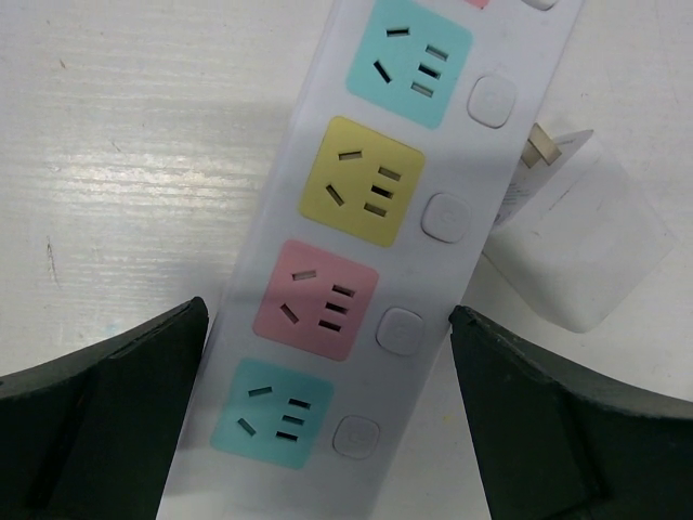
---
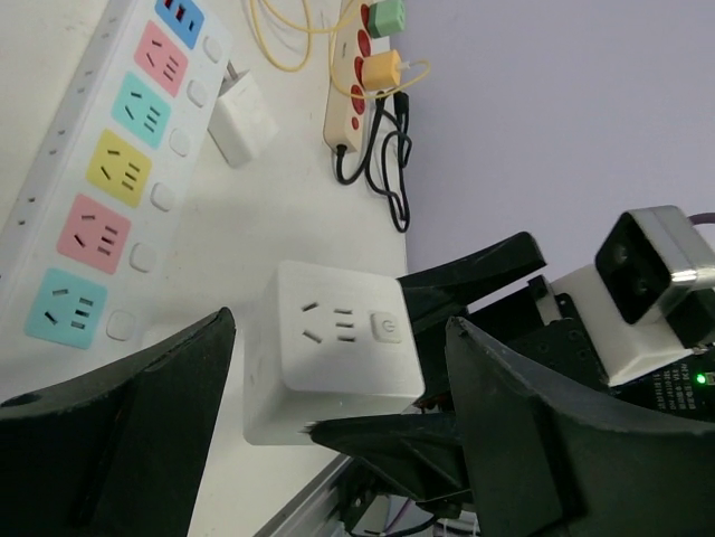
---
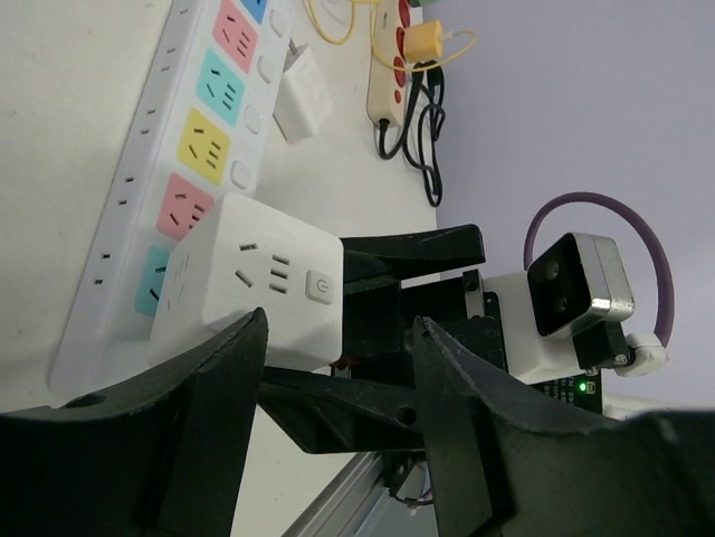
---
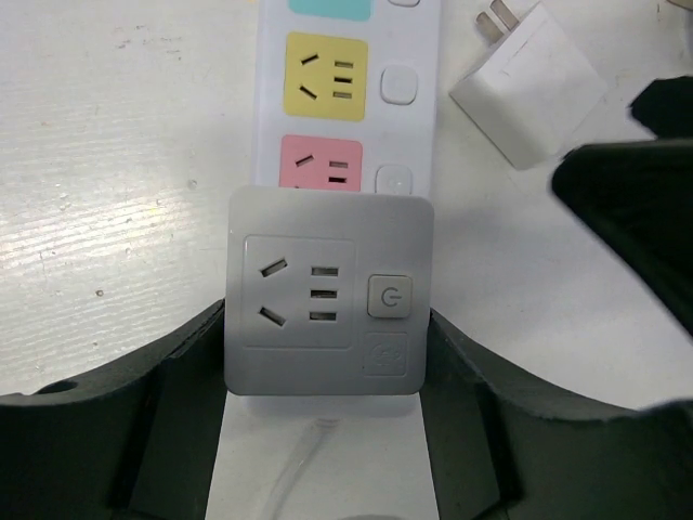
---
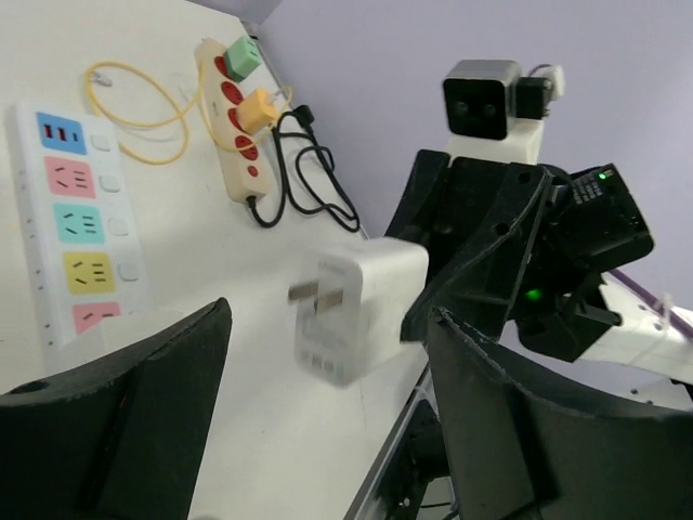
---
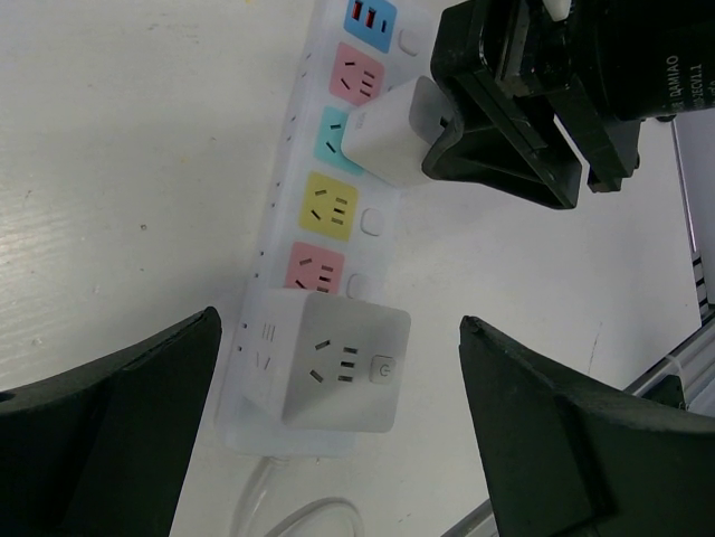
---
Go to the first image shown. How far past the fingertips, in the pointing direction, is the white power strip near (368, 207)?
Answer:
1.4 centimetres
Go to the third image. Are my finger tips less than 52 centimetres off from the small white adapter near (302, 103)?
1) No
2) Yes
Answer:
2
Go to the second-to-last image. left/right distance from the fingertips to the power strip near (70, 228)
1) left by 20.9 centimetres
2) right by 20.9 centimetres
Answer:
1
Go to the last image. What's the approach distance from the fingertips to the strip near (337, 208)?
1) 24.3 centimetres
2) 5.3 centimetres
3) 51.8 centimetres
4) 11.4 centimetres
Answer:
4
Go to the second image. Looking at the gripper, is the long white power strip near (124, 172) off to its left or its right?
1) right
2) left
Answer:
2
